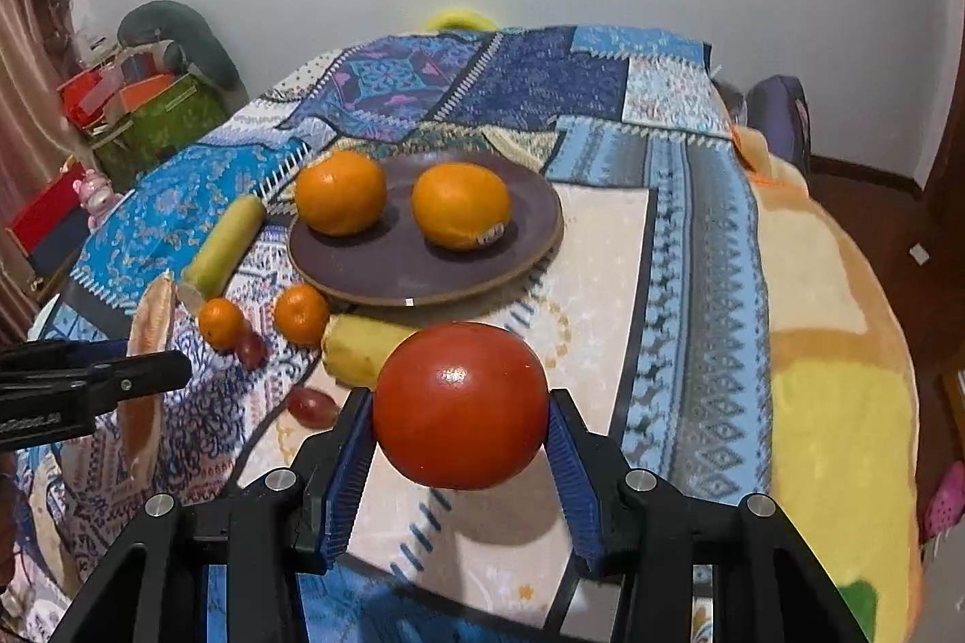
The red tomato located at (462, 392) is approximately 4.6 centimeters in width.
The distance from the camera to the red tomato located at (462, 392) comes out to 10.0 centimeters.
